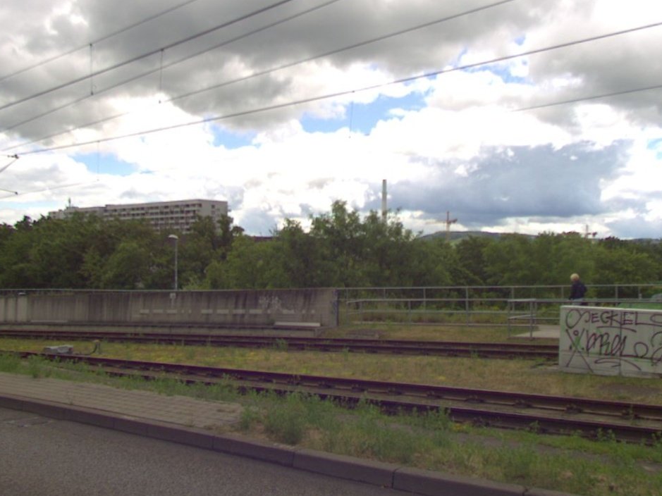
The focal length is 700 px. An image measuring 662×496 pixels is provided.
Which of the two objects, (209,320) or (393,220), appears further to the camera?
(393,220)

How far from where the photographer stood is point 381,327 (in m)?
23.7

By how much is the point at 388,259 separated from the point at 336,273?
8.03ft

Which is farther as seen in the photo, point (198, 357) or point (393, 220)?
point (393, 220)

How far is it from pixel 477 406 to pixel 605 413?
181cm

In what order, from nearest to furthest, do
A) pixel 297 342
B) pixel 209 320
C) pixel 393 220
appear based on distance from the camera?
1. pixel 297 342
2. pixel 209 320
3. pixel 393 220

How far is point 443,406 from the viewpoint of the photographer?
11.1 metres

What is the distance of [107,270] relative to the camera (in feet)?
248

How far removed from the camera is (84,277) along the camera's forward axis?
76.0 m

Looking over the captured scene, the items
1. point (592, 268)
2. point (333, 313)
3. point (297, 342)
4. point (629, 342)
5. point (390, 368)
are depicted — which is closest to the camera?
point (629, 342)

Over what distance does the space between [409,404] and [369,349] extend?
23.2 ft

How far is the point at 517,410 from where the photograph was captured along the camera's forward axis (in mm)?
10474

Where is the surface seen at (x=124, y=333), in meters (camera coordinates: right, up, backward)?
(-8.24, -3.32, -27.49)

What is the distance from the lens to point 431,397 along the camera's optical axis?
11428mm

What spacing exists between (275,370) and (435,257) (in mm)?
20930

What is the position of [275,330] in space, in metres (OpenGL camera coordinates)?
(-1.88, -2.71, -23.45)

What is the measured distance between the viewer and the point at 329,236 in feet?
110

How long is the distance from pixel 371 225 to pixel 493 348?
50.8 feet

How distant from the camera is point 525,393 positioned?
12.0 meters

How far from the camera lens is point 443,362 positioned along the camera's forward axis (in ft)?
52.4

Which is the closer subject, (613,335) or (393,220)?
(613,335)

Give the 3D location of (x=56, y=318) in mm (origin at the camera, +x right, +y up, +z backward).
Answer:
(-12593, -3142, -31510)

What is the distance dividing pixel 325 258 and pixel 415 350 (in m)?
16.5
